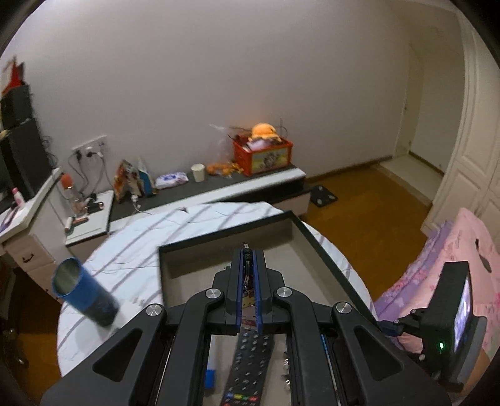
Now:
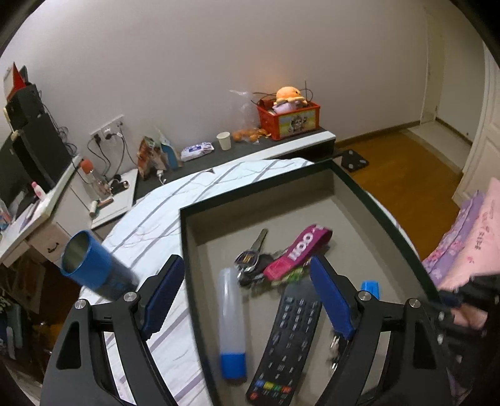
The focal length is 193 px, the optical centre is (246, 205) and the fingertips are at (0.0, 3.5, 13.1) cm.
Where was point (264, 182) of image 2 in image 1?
[230, 230]
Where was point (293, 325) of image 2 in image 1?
[251, 347]
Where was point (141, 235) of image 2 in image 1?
[120, 264]
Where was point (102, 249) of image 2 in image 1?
[89, 275]
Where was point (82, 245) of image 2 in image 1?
[73, 271]
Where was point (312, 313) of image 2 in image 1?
[266, 337]
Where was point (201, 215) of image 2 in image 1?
[175, 252]
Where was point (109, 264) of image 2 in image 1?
[96, 290]
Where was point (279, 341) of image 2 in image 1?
[242, 360]
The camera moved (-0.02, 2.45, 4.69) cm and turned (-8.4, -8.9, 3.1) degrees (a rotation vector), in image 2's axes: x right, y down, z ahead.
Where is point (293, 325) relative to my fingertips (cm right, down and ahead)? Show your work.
Match in image 1: (251, 347)
Lens distortion: too large to triangulate
Depth by eye ≈ 16.2 cm
Right of the camera ≈ 4.7 cm
Down from the camera ≈ 11.9 cm
From the fingertips = (right, down, depth) - fingertips = (4.7, 11.9, 16.2) - (0.0, 3.5, 13.1) = (4.7, 8.4, 3.1) cm
Between the fingers? no
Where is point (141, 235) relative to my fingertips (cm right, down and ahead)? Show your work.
Match in image 1: (120, 264)
Lens distortion: too large to triangulate
Depth by eye ≈ 30.9 cm
Right of the camera ≈ -18.8 cm
Down from the camera ≈ 5.3 cm
From the fingertips = (right, down, depth) - fingertips = (-18.8, 5.3, 30.9) - (0.0, 3.5, 13.1) = (-18.8, 1.8, 17.8) cm
Between the fingers? no
